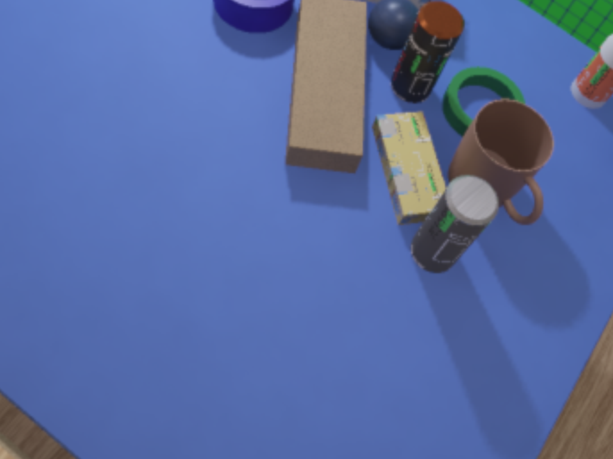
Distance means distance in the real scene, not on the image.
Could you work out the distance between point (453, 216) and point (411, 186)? 0.130m.
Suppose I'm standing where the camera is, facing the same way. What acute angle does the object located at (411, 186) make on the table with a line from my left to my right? 79°.
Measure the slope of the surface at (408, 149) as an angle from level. 0°.
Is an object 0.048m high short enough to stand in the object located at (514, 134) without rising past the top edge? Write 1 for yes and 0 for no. 1
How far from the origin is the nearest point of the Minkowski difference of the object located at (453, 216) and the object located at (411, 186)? 0.010m.
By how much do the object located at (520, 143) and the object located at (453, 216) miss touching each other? 0.045m.
